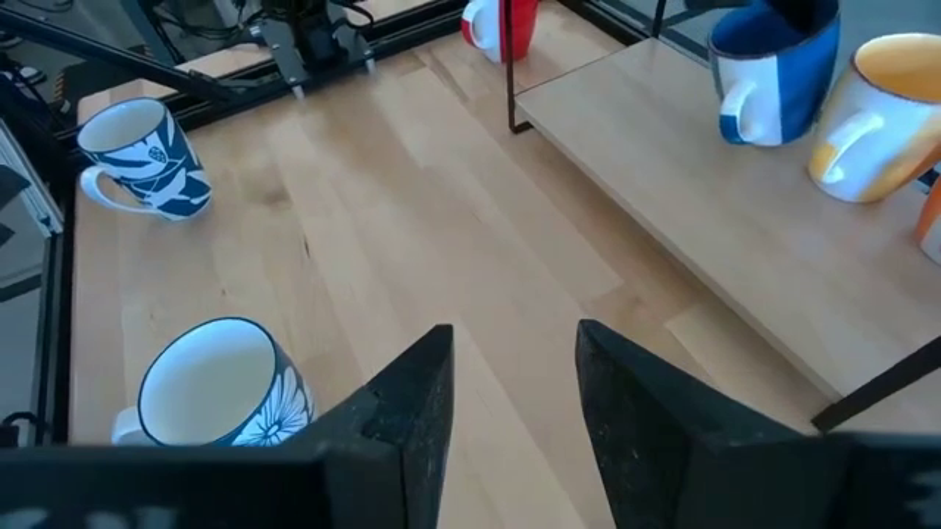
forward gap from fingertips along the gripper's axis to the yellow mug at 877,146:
9.6 in
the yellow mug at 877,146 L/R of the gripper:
right
